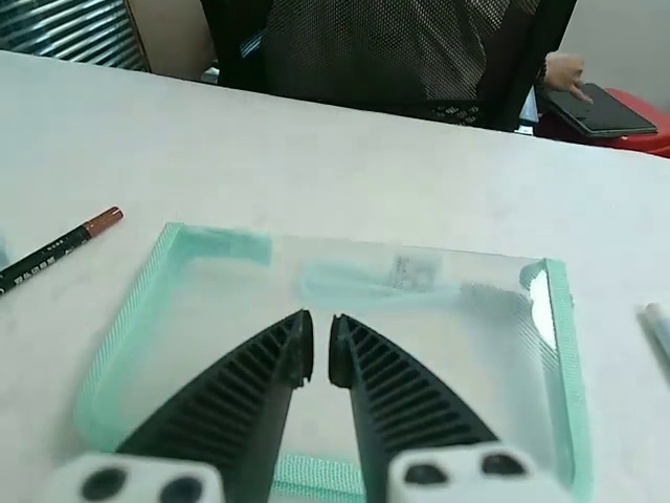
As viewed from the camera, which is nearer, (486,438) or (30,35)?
(486,438)

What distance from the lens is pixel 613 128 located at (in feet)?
3.75

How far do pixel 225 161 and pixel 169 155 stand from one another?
0.145 ft

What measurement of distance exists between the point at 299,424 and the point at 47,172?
0.879ft

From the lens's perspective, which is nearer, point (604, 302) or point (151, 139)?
point (604, 302)

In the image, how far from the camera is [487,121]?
66.3 centimetres

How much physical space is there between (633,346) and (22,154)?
0.43 m

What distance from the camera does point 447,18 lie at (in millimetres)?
579

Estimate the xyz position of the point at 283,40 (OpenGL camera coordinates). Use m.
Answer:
(-0.084, 0.285, -0.638)

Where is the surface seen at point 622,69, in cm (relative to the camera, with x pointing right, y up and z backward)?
(106.1, 69.8, -181.3)

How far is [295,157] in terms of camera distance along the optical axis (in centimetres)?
38.2

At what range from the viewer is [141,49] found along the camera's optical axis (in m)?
1.04

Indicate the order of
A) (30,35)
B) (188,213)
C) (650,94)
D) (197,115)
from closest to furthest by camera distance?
(188,213)
(197,115)
(30,35)
(650,94)

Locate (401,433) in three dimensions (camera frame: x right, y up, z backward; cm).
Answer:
(1.0, -3.3, -8.7)

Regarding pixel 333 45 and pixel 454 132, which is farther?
pixel 333 45

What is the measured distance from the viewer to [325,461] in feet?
0.67

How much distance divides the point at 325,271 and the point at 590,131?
107.6cm

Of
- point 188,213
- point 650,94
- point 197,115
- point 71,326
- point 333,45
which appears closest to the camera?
point 71,326

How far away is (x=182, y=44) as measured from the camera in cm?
113.9

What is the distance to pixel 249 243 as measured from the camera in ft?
0.95

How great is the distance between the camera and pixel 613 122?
3.833ft

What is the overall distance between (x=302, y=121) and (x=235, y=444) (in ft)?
1.23

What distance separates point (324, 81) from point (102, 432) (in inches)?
22.08
